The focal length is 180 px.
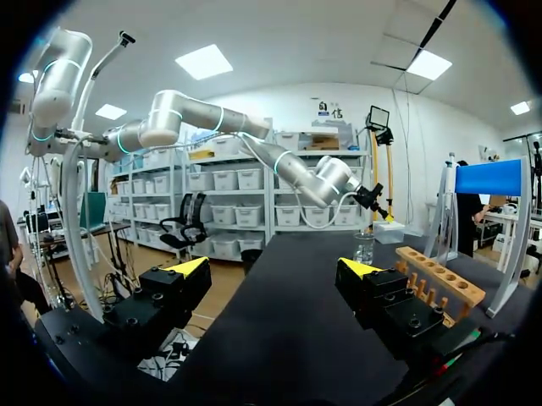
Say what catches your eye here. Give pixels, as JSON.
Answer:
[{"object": "rack", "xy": [441, 279]}, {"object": "beaker", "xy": [363, 244]}]

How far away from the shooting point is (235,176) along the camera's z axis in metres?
2.090

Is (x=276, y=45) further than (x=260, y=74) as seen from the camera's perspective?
No

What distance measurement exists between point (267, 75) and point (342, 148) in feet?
5.038

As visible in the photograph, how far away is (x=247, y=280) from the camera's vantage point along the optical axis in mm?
393

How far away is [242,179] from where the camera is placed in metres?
2.052

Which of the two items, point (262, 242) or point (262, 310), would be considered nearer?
point (262, 310)

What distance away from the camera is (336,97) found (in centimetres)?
227.9

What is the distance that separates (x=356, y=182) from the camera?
25.21 inches

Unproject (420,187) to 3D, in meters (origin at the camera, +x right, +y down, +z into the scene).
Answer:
(2.269, -0.161, 2.096)

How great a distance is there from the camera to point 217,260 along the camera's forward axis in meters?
2.304

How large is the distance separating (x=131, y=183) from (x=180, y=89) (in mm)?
1875

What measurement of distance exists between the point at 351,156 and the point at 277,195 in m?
1.066

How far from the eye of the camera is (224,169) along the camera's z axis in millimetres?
2510

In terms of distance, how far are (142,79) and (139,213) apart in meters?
2.223

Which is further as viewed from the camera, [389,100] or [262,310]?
[389,100]

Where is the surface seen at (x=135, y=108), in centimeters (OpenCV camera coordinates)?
(-278.8, -178.0, 241.2)

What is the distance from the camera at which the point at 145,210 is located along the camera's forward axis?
7.896 ft
